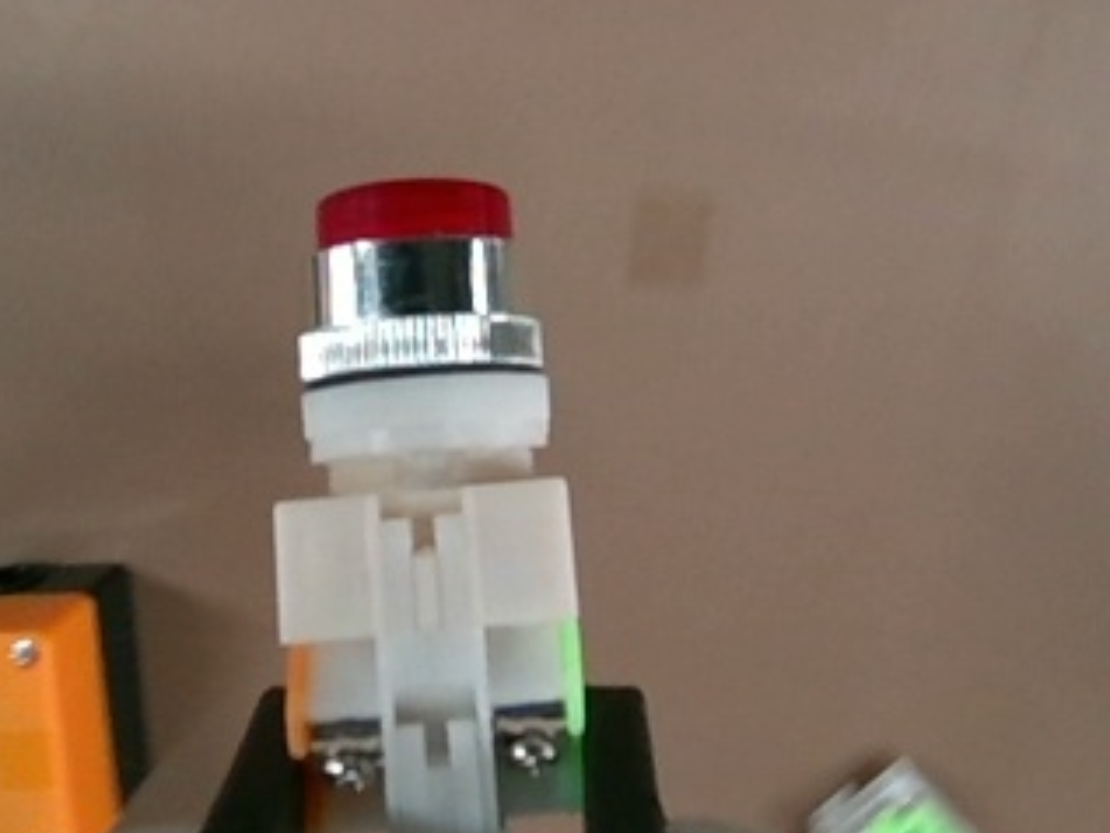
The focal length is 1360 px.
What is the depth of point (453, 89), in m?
0.42
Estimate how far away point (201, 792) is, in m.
0.46
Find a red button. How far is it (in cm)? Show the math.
Location: (383, 211)
Opposite edges: (316, 216), (508, 204)
Size in the image = sqrt((508 - 316)^2 + (216 - 204)^2) = 192 px
Real size: about 2.2 cm
Depth = focal length * real size / size in the image = 1360 * 2.2 / 192 = 15.6 cm
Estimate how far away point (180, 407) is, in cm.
44.4
